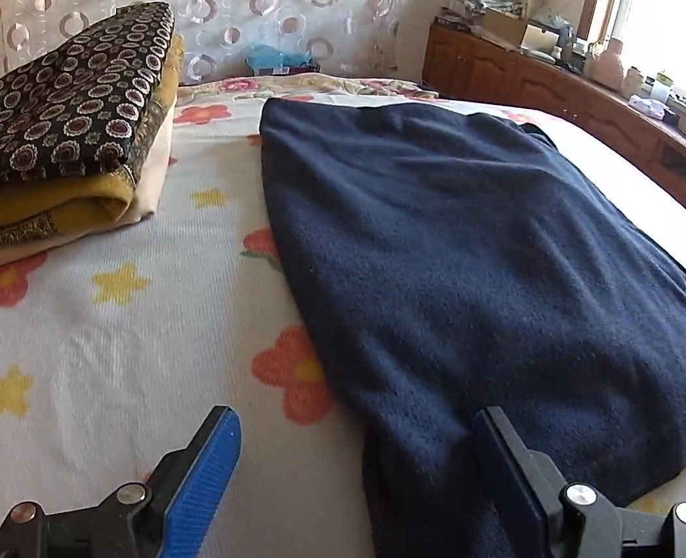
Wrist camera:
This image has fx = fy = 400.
(1) Depth difference? the spot at (456, 341) vs. the spot at (383, 551). Roughly is fine. Write numbers in words.
Solution: Five centimetres.
(2) What is the distance between the camera and the spot at (201, 61)? Roughly is fine. Write numbers in words.
Solution: One hundred seventy-one centimetres.
(3) Is the spot at (395, 344) at less than 20 centimetres from the camera? Write 1 for yes and 0 for no.
Solution: 1
